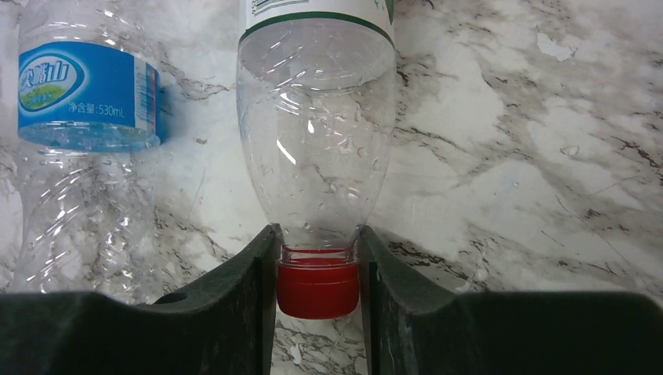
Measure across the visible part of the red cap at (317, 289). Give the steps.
Real span ≈ 2.1 cm
Endpoints: (317, 258), (317, 319)
Span in the image = 319 - 258 = 61 px
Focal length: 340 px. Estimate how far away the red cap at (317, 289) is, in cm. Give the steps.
Depth = focal length × real span / span in the image = 340 × 2.1 / 61 = 11.7 cm
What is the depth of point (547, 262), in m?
0.135
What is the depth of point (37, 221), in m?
0.239
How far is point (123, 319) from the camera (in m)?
0.041
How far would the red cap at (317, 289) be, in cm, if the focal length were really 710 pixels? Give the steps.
Depth = focal length × real span / span in the image = 710 × 2.1 / 61 = 24.4 cm
